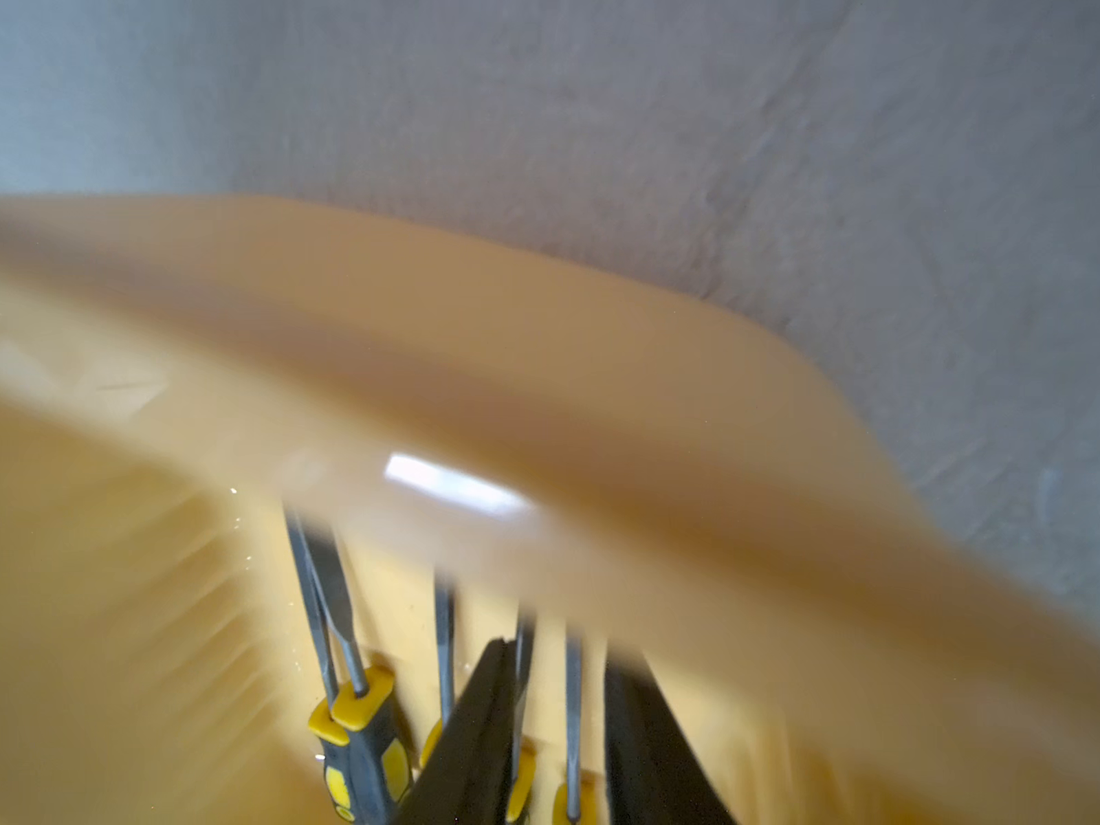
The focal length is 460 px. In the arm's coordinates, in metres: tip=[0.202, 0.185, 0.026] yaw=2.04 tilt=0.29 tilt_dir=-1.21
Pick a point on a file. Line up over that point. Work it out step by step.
File: pixel (574, 685)
Going straight down, the gripper lands at: (584, 607)
Gap right in the picture ≈ -0.002 m
Gap up in the picture ≈ -0.022 m
Picture right, in the arm's axes = (cos(yaw), sin(yaw)) = (cos(2.04), sin(2.04)) = (-0.452, 0.892)
Picture up, in the arm's axes = (-sin(yaw), cos(yaw)) = (-0.892, -0.452)
Move = gap right × picture right + gap up × picture up = -0.002 × (-0.452, 0.892) + (-0.022) × (-0.892, -0.452) = (0.021, 0.008) m
Goal = tip + move = (0.202, 0.185) + (0.021, 0.008) = (0.223, 0.193) m
Distance to move = √(0.021² + 0.008²) = 0.022 m
Lined up before moving (within 0.02 m)? 0.022 ≥ 0.02, so no
